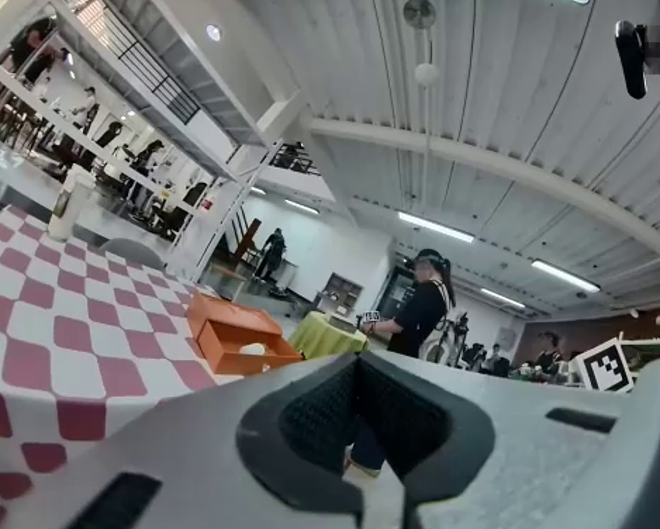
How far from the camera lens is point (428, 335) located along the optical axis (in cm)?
112.3

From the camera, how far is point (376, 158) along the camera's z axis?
2.785 m

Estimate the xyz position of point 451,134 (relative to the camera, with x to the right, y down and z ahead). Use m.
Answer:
(1.233, -1.343, 1.747)

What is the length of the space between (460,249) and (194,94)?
491.6 cm

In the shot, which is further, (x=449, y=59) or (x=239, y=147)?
(x=239, y=147)

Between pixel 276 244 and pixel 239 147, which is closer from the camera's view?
pixel 239 147

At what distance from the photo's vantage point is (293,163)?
565.9cm

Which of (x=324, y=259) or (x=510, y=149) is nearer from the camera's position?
(x=510, y=149)

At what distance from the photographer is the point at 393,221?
14.403 ft

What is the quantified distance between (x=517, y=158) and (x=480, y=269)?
3578mm

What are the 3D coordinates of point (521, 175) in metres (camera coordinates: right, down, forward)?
(1.807, -0.831, 1.447)

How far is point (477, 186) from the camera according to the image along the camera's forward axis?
86.35 inches

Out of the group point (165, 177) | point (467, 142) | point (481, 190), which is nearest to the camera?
point (467, 142)

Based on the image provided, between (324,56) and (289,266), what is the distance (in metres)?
4.432

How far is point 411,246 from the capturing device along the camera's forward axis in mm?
5066

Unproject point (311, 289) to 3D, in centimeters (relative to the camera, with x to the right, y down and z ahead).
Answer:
(-44.0, 59.1, 509.2)

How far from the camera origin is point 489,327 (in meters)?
4.523

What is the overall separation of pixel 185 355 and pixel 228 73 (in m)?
7.077

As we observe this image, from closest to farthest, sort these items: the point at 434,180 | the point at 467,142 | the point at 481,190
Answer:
1. the point at 467,142
2. the point at 481,190
3. the point at 434,180

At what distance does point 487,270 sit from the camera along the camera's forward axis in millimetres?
4210

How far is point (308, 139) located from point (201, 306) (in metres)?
2.964

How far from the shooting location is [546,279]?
9.806 feet

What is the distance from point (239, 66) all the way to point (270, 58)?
4.415 meters
